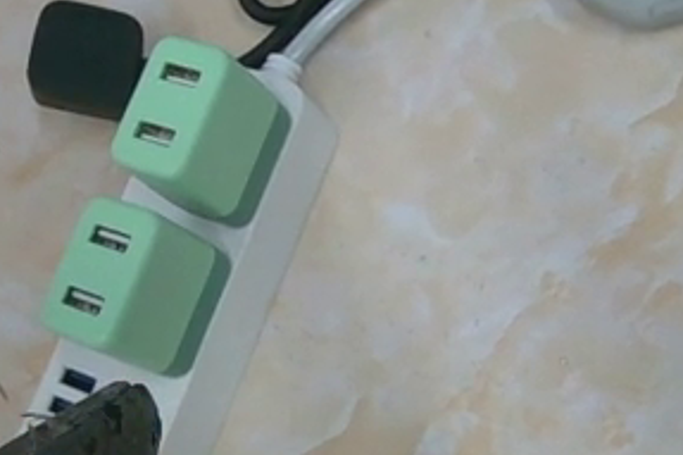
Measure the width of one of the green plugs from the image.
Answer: 4.8 cm
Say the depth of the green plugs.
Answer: 27.1 cm
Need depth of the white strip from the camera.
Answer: 32.4 cm
